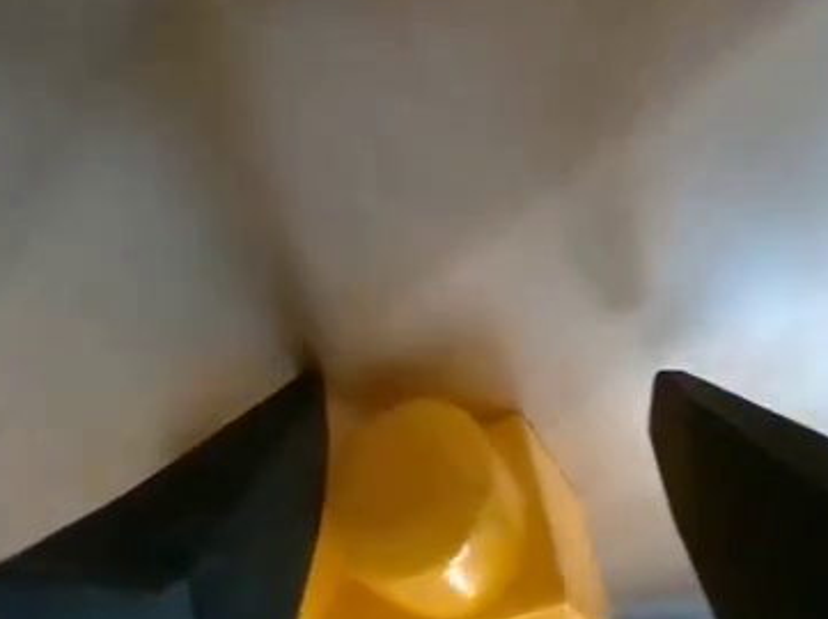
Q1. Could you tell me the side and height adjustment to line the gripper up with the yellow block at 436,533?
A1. Left by 7mm, then down by 4mm.

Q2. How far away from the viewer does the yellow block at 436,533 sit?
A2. 91mm.

